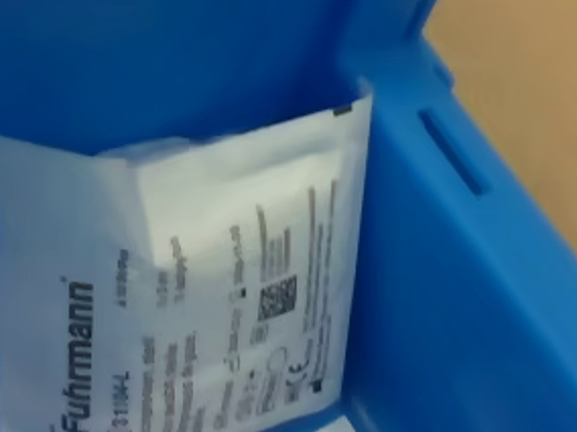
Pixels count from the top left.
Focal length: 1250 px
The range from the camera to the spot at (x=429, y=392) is 240 millimetres.
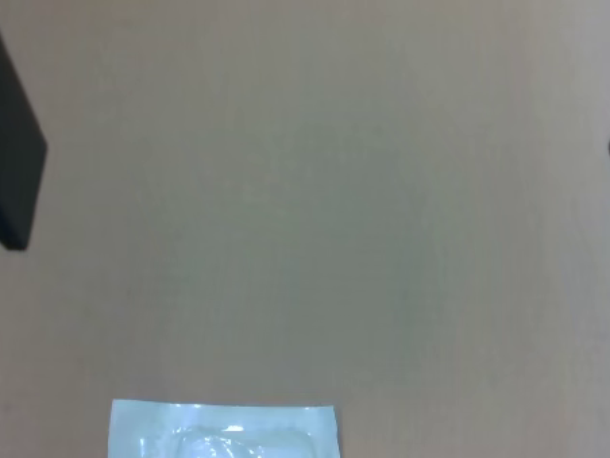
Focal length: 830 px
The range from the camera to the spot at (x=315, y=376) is 334 millimetres.
